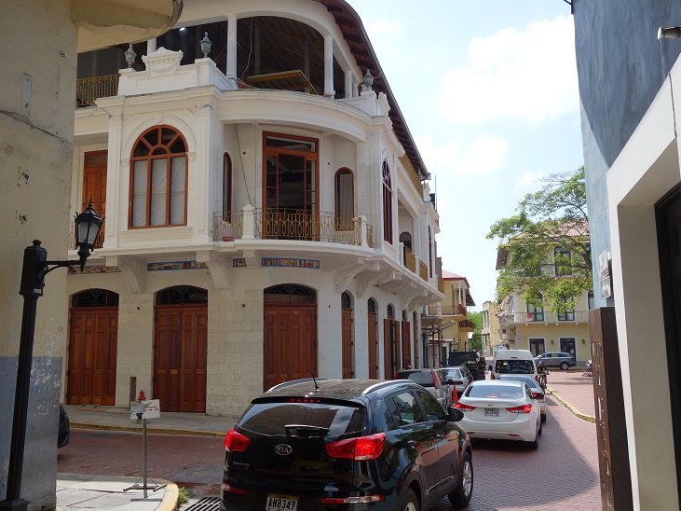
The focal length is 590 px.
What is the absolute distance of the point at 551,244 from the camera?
117 feet

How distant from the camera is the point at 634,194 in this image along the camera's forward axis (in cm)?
445

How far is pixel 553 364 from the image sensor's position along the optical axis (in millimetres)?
51692

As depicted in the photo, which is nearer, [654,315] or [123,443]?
[654,315]

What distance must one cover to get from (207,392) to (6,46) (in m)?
12.3

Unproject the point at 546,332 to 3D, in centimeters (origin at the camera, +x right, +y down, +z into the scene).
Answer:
(2098, 783, 5990)

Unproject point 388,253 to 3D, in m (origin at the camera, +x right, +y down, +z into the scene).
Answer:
(1.64, -0.08, 19.89)

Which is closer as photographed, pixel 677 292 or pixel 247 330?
pixel 677 292

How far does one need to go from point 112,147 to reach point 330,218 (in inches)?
265

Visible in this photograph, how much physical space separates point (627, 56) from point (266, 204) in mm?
15245

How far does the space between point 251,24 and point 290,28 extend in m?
1.27

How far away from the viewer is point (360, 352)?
1959 cm

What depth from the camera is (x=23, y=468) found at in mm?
6409

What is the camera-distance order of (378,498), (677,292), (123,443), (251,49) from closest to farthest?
(677,292) < (378,498) < (123,443) < (251,49)

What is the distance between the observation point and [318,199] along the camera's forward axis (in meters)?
18.3

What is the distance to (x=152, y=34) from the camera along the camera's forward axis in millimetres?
8321

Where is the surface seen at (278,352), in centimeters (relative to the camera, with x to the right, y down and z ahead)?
(-184, 284, 1733)

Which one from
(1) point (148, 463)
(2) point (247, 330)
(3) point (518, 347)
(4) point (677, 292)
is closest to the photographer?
(4) point (677, 292)

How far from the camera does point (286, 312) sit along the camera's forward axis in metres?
17.6

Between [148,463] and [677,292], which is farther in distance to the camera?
[148,463]

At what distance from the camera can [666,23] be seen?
3.37m

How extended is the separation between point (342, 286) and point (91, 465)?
9274mm

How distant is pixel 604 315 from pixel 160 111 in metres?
14.7
